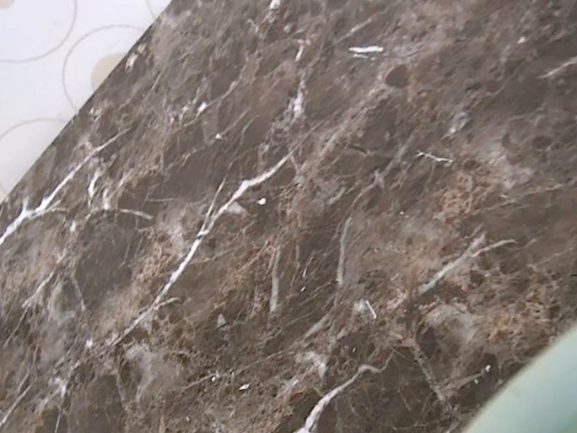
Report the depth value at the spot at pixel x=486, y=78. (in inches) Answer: The depth is 13.2 in.
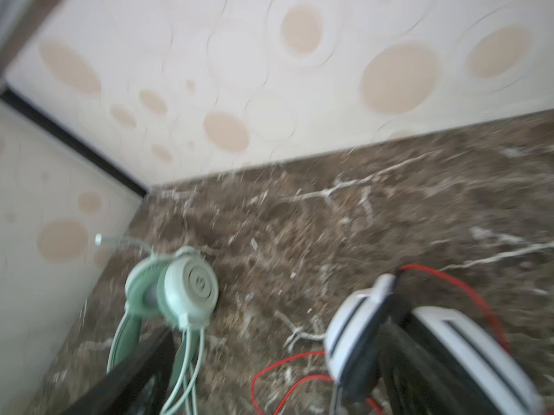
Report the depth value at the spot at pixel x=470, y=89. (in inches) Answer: The depth is 12.9 in.
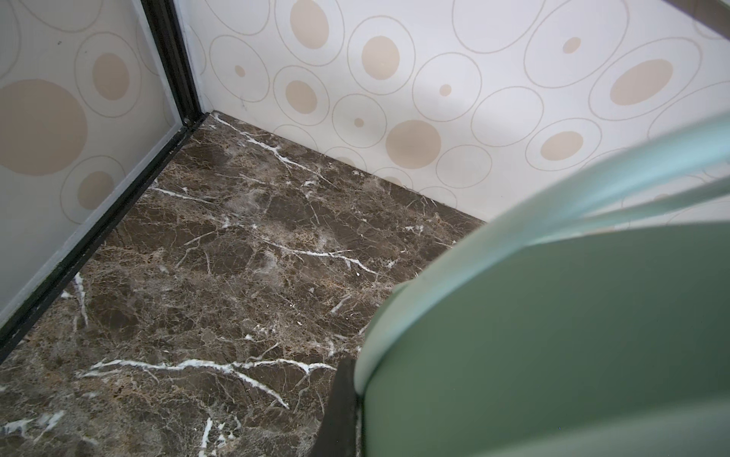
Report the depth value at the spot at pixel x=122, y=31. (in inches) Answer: The depth is 14.0 in.
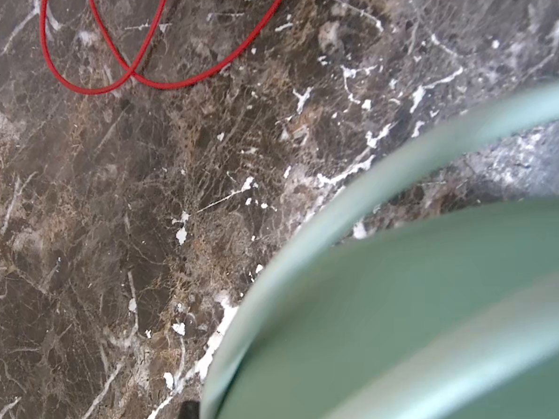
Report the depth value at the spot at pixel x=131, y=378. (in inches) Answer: The depth is 8.4 in.
